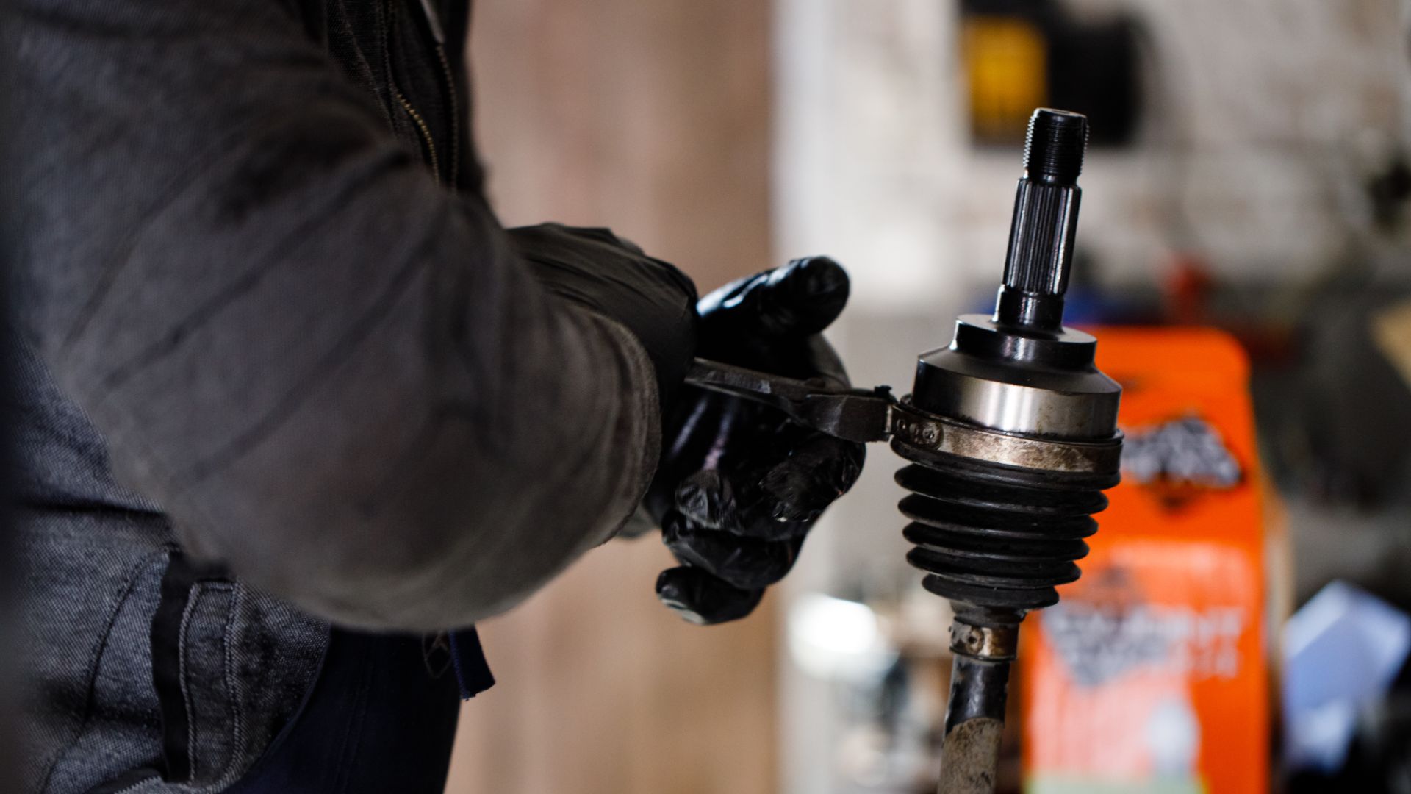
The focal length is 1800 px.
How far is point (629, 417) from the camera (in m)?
0.620
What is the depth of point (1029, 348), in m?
0.676
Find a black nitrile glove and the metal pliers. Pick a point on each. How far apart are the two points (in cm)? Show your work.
Black nitrile glove: at (751, 447), depth ≈ 76.1 cm
Metal pliers: at (805, 400), depth ≈ 70.9 cm
Difference across the image ≈ 2.8 cm
Depth difference = 76.1 − 70.9 = 5.2 cm
Distance = √(difference across the image² + depth difference²) = √(2.8² + 5.2²) = 5.9 cm
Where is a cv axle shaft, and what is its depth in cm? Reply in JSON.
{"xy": [993, 487], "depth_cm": 66.6}
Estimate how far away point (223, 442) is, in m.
0.546
